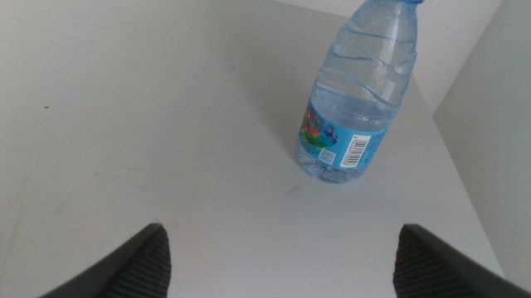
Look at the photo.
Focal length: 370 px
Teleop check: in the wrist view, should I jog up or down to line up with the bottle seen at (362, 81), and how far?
2.5 cm up
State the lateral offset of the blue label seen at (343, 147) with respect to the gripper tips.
5.0 cm to the right
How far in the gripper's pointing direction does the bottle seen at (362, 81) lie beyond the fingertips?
15.2 cm
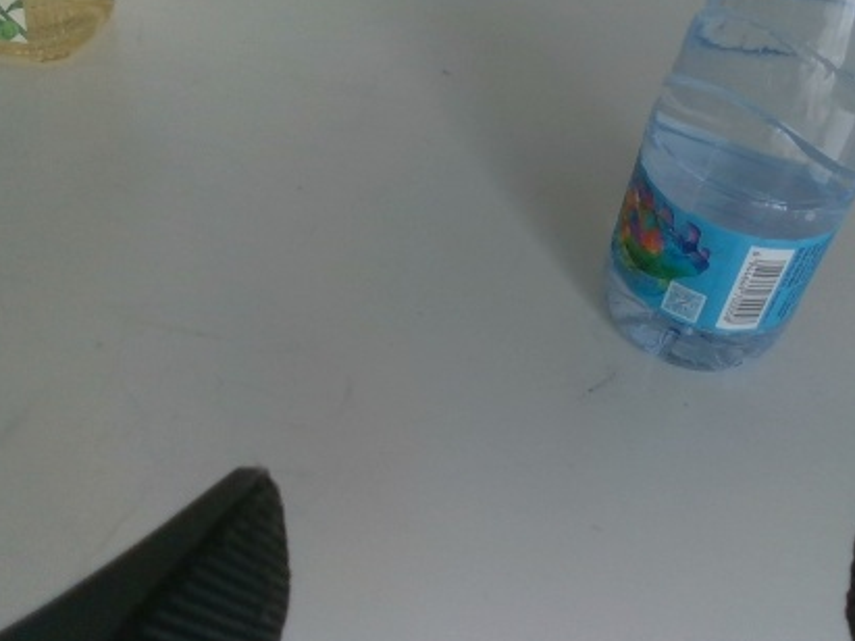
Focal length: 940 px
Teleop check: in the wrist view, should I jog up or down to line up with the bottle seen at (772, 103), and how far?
2.8 cm up
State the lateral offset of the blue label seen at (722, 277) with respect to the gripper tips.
5.0 cm to the right
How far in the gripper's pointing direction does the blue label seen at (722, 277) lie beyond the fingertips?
15.7 cm
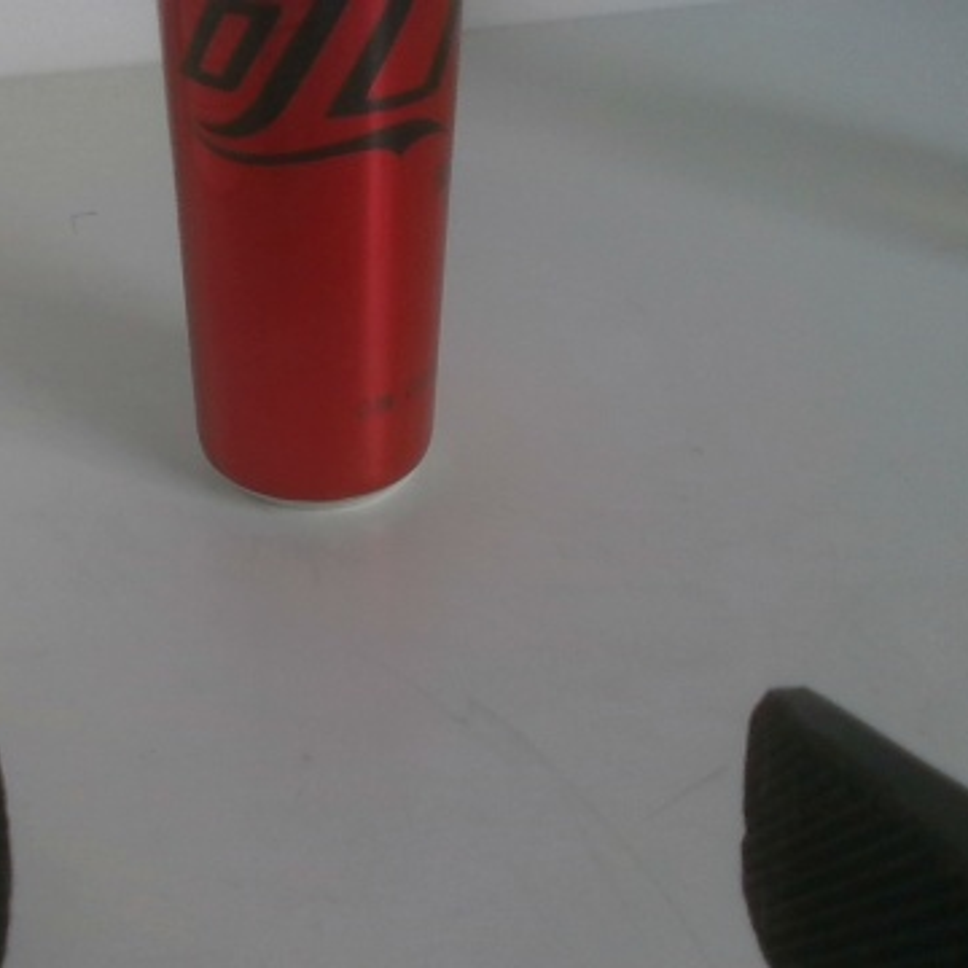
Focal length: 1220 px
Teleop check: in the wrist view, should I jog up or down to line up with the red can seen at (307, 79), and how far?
6.2 cm up
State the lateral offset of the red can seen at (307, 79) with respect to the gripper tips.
1.0 cm to the left
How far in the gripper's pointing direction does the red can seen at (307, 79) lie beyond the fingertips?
12.3 cm
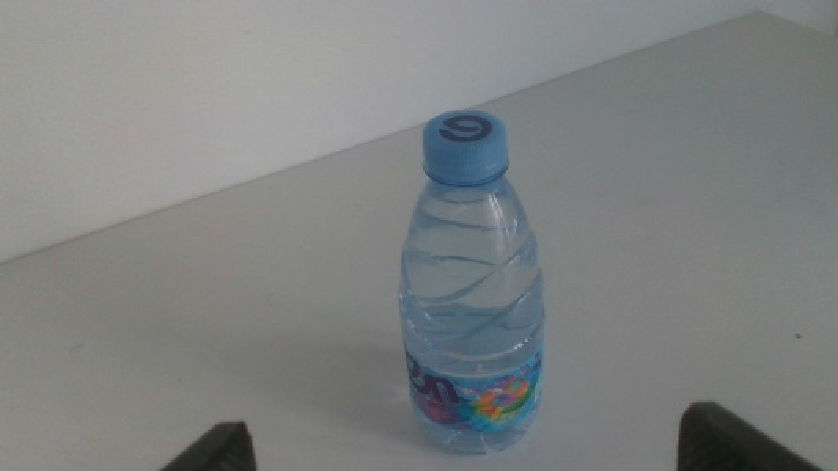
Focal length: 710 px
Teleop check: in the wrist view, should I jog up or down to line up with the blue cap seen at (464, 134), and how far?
3.0 cm up
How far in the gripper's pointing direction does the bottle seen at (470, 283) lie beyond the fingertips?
16.5 cm
